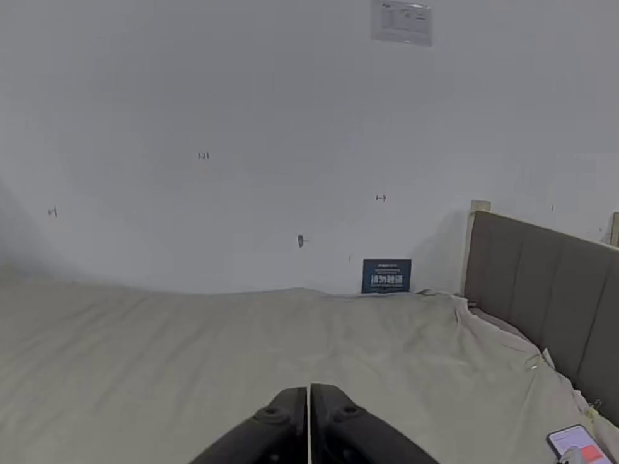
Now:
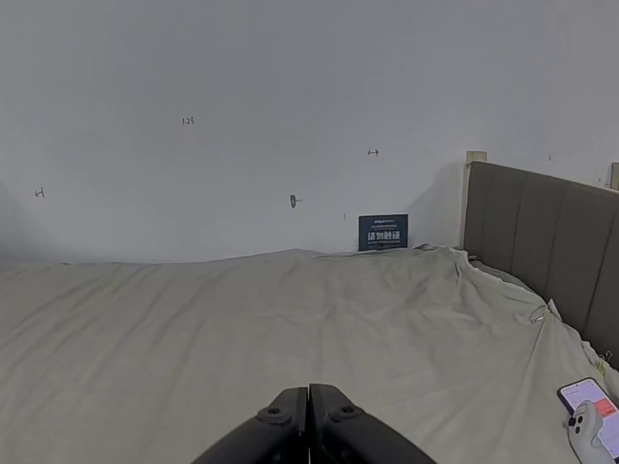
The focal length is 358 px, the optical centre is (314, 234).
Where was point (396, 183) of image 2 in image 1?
[402, 228]
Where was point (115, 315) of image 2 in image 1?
[122, 340]
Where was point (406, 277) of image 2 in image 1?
[406, 322]
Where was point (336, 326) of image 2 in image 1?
[338, 367]
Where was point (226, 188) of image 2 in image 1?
[237, 224]
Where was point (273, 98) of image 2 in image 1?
[288, 140]
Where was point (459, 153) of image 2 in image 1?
[463, 202]
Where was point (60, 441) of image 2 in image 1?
[66, 458]
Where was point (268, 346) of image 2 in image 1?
[271, 382]
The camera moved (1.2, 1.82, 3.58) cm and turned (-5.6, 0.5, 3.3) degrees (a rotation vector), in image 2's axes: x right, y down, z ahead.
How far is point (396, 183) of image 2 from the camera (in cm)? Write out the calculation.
Same point in image 1: (402, 228)
Lens distortion: small
With the camera's turn undone = (402, 228) rotated by (5.6, -0.5, -3.3) degrees = (398, 188)
Parallax in y = 188 − 183 = 5 px, too small to triangulate
Estimated depth ≈ 120.3 cm
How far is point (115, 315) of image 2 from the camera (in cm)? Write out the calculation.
Same point in image 1: (122, 340)
Lens distortion: too large to triangulate
Estimated depth ≈ 75.8 cm
